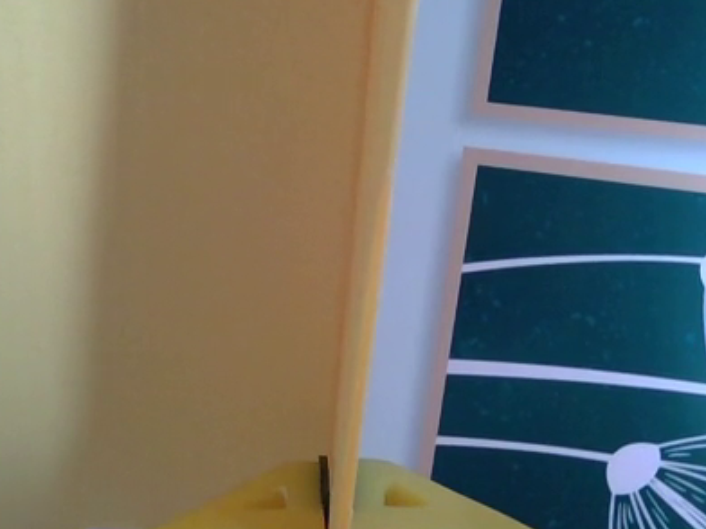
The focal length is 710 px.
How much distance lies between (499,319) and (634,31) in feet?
0.69

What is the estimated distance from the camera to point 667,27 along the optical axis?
18.36 inches

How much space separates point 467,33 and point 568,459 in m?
0.30

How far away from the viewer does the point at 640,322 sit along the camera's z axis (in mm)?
490

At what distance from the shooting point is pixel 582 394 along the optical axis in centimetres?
50.2

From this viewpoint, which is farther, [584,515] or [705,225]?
[584,515]

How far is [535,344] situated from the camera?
50.3 cm

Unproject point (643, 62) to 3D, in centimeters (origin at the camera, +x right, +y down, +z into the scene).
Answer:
(19.1, -13.3, 47.1)

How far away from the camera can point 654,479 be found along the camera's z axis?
19.72 inches

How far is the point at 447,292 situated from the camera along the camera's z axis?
50.7 cm

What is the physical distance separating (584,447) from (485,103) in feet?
0.81

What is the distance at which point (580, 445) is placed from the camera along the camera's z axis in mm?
506

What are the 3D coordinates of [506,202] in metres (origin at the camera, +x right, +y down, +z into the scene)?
(0.105, -0.043, 0.494)

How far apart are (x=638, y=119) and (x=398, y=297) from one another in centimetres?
20.0

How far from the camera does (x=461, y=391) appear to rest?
0.51 m

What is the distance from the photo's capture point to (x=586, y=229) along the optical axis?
488mm

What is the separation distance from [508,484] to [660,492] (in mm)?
101

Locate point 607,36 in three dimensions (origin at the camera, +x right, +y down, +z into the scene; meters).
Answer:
(0.168, -0.151, 0.473)
